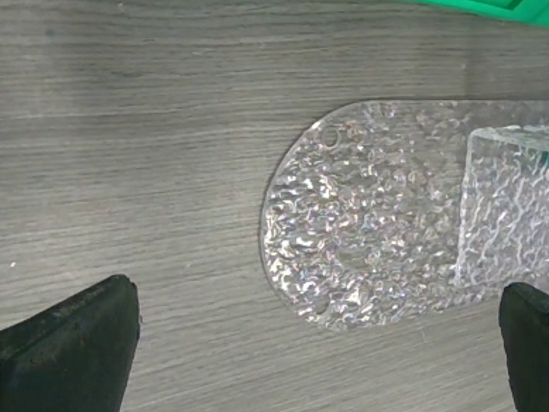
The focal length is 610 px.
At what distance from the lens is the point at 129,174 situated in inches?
9.63

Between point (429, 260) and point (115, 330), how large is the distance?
0.228 meters

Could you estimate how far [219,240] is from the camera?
0.885 feet

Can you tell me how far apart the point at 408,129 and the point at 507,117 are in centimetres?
6.9

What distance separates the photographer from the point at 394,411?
348 mm

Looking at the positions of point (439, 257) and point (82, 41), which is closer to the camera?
point (82, 41)

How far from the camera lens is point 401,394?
1.138 ft

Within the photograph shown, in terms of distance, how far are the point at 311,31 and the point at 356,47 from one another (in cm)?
2.4

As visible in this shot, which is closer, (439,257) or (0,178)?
(0,178)

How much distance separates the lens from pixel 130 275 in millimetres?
255

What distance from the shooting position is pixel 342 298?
30.7 cm

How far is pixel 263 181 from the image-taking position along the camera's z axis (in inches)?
10.69

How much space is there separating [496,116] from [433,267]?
89mm

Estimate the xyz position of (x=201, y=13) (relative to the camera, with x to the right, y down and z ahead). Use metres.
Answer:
(-0.028, -0.075, 0.241)

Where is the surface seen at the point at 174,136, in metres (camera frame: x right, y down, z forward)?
(-0.039, -0.028, 0.249)

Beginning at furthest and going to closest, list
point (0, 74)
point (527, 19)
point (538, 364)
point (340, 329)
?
point (340, 329) > point (527, 19) > point (0, 74) > point (538, 364)

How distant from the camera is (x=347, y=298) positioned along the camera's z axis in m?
0.309

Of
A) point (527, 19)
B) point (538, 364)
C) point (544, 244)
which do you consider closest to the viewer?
point (538, 364)

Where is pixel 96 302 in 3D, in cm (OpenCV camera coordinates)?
(-3.5, 2.0, 12.6)

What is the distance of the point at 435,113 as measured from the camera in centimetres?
30.4

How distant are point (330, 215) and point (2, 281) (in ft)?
0.465

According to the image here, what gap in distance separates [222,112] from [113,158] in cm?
4.7

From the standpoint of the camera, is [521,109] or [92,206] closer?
[92,206]
